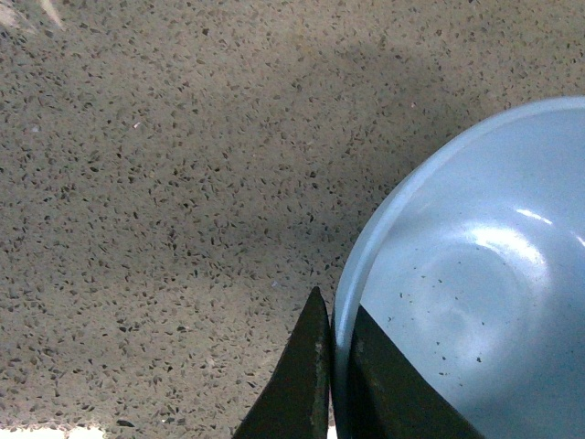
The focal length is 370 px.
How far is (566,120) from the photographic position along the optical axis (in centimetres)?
9.1

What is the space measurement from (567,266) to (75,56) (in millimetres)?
210

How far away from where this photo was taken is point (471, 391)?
132 mm

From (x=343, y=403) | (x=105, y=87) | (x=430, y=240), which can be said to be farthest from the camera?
(x=105, y=87)

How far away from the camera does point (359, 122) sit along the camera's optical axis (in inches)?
6.63

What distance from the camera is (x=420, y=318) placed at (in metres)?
0.13

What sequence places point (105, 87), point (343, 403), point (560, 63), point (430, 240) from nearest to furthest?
1. point (343, 403)
2. point (430, 240)
3. point (105, 87)
4. point (560, 63)

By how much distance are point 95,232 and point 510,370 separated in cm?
16.9

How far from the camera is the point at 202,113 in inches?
6.17

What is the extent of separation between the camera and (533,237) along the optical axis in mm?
132

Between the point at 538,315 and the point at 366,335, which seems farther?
the point at 538,315

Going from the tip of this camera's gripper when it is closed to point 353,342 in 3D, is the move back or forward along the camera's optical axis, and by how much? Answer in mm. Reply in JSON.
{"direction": "back", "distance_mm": 25}

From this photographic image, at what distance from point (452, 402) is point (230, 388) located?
85mm

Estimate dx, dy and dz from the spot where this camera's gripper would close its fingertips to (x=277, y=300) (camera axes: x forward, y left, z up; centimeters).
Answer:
(5.4, 1.5, -1.1)

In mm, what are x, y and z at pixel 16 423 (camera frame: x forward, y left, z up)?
(136, 103, -74)

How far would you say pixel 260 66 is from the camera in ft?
0.54

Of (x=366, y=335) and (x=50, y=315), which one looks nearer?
(x=366, y=335)

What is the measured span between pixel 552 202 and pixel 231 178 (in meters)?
0.12

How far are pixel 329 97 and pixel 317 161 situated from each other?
0.03 metres

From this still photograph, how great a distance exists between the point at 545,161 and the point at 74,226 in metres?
0.17

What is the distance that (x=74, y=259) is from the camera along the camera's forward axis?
0.14 m

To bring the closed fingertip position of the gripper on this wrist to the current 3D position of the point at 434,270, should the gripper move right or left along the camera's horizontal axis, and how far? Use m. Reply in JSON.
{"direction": "right", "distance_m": 0.043}

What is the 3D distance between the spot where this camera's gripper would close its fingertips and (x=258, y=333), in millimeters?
62

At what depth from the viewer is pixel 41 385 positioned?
0.454 feet

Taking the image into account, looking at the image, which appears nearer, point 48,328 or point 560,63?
point 48,328

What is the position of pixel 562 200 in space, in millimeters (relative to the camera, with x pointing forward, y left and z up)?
(122, -91, 8)

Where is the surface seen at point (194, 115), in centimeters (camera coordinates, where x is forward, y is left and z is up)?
(15.6, 4.2, 4.7)
